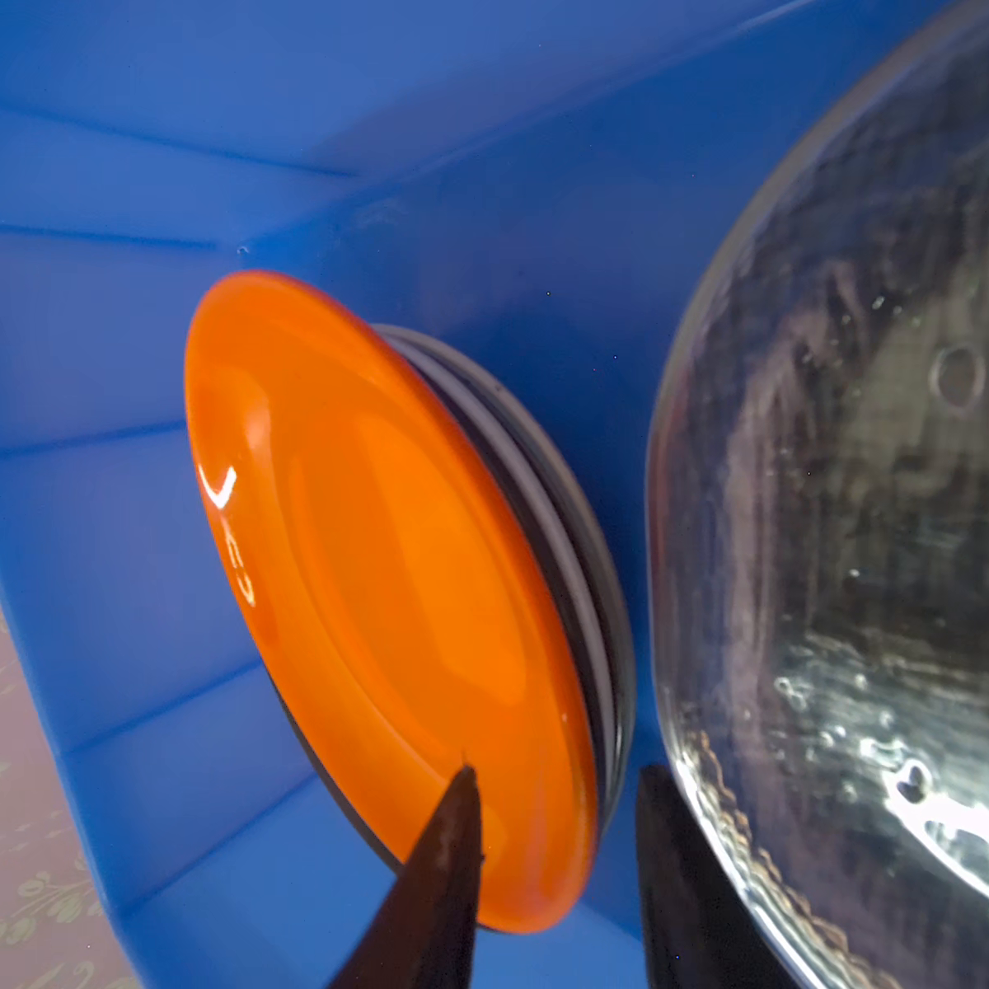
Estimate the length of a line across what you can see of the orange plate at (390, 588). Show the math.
Actual size ≈ 14.8 cm
Opposite edges: (251, 272), (539, 929)
Size in pixels = sqrt((539 - 251)^2 + (929 - 272)^2) = 717 px
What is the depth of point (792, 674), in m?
0.096
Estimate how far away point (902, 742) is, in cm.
9.2
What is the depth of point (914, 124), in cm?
6.1
